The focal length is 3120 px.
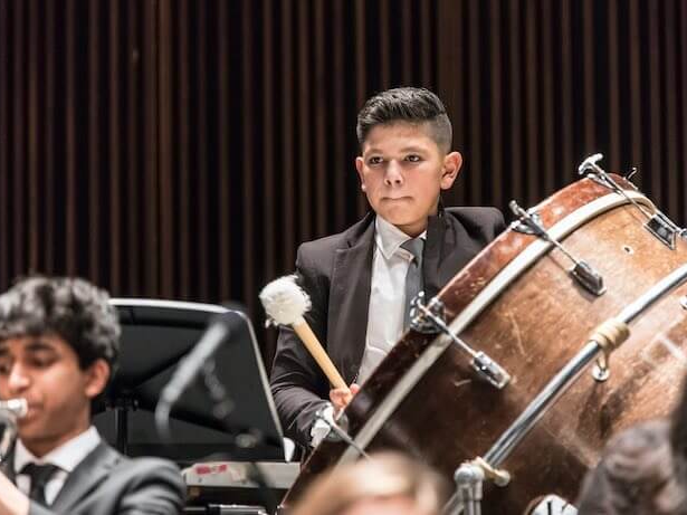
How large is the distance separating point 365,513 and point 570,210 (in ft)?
10.2

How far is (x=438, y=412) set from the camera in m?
6.51

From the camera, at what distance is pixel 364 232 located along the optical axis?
851cm

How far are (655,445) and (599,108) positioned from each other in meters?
5.90

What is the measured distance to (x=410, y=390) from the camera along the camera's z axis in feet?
21.3

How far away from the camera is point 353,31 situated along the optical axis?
11.2m

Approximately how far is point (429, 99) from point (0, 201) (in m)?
3.14

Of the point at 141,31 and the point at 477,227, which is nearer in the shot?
the point at 477,227

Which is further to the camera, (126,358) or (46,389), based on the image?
(126,358)

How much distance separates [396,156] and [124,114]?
3.08 m

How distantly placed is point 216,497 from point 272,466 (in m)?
0.31

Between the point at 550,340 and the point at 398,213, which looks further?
the point at 398,213

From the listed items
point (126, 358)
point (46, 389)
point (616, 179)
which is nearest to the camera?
point (46, 389)

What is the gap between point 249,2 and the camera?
1127 cm

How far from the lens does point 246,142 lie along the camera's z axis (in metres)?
11.2

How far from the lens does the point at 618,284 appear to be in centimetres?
684

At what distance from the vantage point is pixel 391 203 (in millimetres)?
8257

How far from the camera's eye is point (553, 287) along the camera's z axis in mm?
6713

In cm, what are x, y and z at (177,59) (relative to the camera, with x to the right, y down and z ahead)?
(-60, -71, 1125)

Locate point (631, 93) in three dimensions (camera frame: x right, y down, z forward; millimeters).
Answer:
(1004, -572, 10870)

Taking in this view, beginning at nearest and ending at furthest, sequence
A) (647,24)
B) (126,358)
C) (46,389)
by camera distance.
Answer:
(46,389) → (126,358) → (647,24)

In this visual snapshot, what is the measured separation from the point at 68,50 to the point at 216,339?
560 centimetres

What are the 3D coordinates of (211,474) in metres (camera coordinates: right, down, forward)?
(-0.27, 0.45, 6.44)
